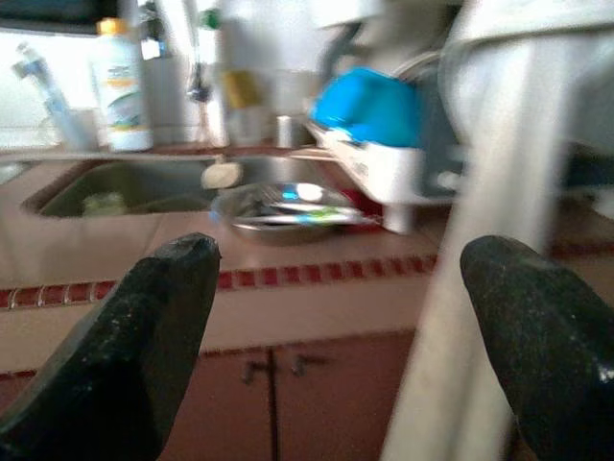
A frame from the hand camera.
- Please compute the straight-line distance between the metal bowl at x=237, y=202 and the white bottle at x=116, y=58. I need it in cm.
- Roughly 44.4 cm.
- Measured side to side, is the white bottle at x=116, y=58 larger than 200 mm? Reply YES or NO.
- NO
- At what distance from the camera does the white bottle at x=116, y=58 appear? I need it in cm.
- About 67.4 cm.
